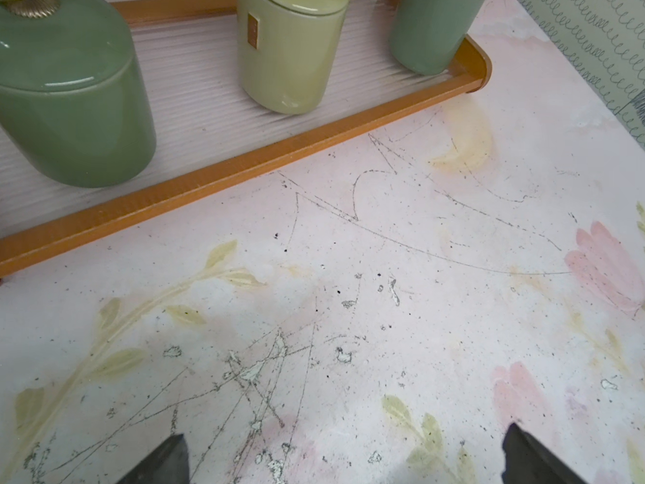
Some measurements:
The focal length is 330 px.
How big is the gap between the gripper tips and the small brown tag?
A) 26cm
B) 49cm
A

